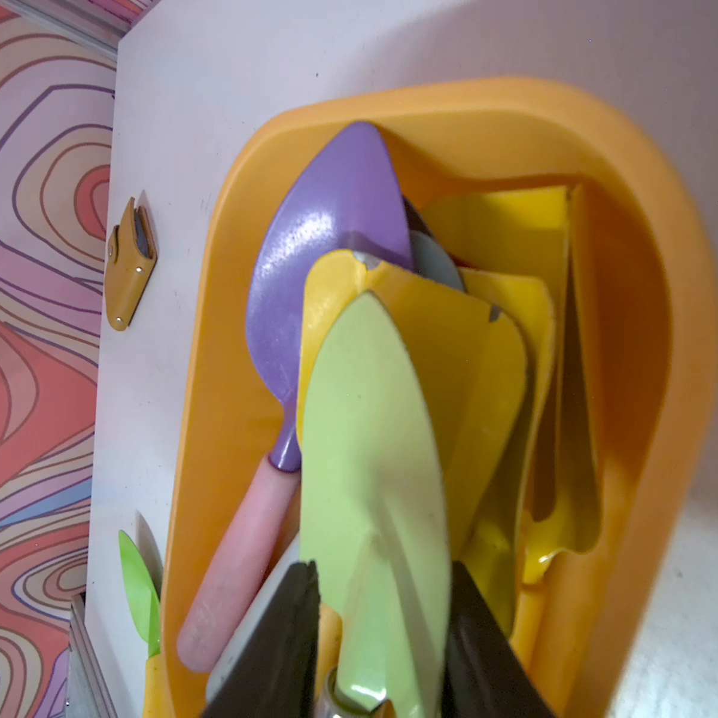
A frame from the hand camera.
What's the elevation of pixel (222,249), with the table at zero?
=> 6.0 cm
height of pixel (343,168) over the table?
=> 6.3 cm
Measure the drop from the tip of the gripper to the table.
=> 6.8 cm
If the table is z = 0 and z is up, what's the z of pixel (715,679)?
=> 0.0 cm
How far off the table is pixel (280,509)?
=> 4.0 cm
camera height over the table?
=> 14.0 cm
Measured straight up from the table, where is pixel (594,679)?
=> 6.1 cm
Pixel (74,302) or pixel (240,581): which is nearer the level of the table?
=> pixel (74,302)
